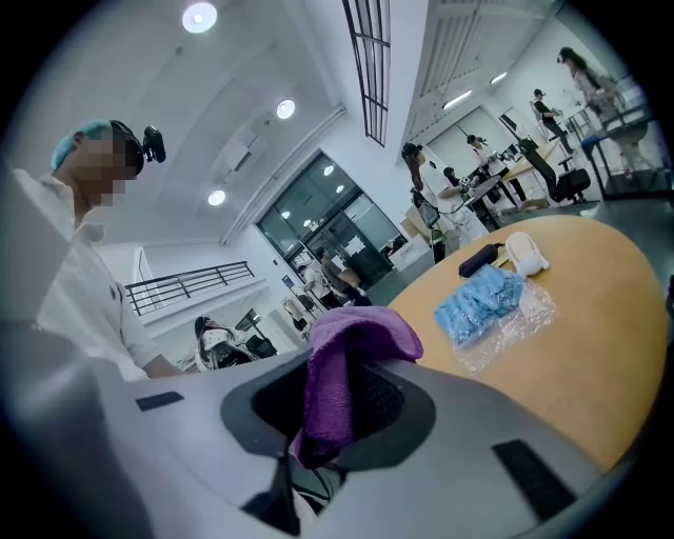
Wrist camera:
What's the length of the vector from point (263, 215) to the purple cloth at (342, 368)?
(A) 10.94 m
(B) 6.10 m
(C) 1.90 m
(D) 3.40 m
(B)
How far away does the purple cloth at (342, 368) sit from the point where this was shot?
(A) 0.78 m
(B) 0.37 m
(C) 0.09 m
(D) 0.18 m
(C)
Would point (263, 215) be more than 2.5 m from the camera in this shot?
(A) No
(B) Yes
(B)
